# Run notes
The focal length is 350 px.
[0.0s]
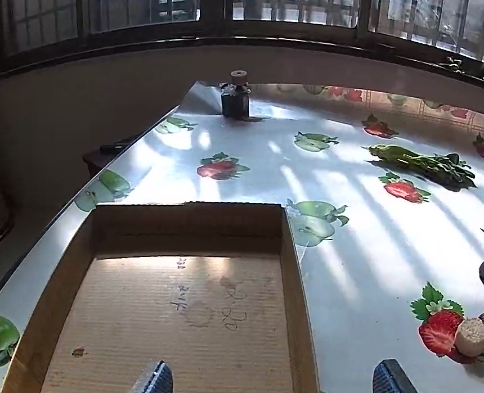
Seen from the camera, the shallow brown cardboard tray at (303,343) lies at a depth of 8.6 inches.
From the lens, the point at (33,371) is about 7.9 inches away.
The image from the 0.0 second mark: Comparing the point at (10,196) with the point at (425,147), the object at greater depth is the point at (10,196).
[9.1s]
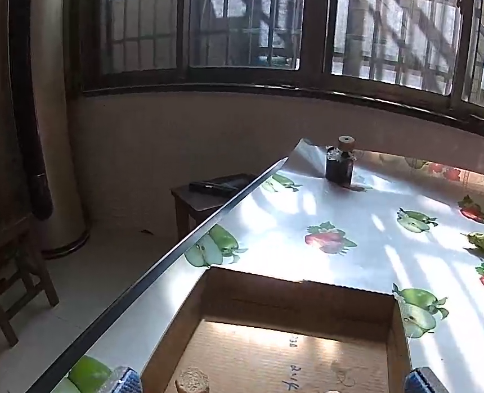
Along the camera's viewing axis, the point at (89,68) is 72.9 inches out.
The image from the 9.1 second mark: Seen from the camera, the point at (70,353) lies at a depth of 11.1 inches.
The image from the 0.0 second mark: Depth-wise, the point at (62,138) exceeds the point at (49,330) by 53.6 inches.
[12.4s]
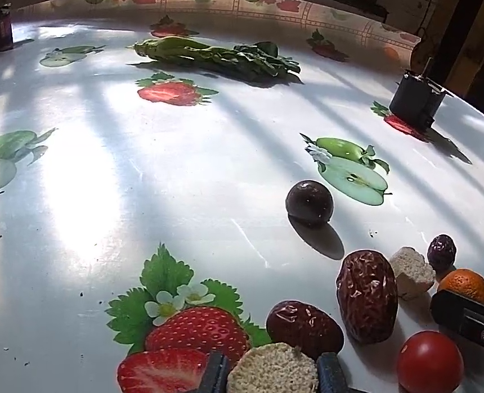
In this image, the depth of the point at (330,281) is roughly 6.5 inches.
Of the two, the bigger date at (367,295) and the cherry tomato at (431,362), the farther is the bigger date.
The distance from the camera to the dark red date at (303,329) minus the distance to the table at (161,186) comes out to -3.0 inches.
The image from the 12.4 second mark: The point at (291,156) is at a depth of 10.0 inches.
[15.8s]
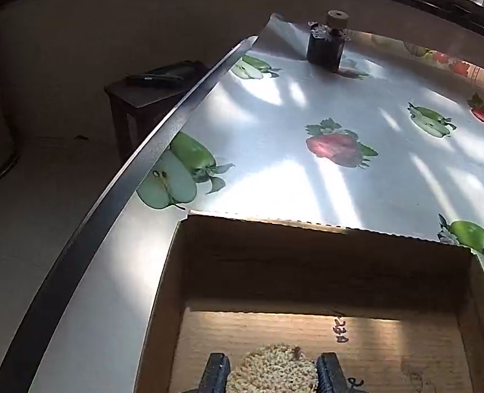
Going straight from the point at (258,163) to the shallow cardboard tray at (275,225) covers 4.8 inches.
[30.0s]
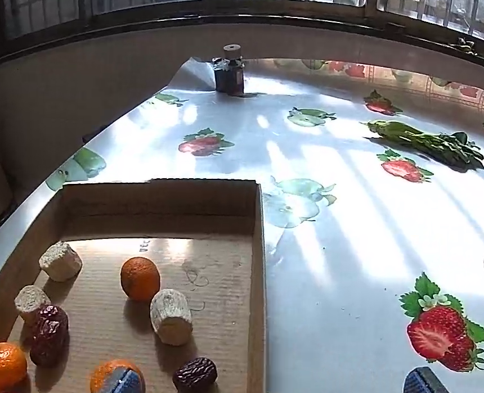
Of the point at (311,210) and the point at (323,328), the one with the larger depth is the point at (311,210).
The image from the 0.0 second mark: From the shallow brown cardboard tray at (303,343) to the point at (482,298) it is 8.4 inches.
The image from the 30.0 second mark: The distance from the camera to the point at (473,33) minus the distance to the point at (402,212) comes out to 30.5 inches.
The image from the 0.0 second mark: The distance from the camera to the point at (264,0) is 52.3 inches.
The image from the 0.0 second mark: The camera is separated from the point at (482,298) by 11.0 inches.
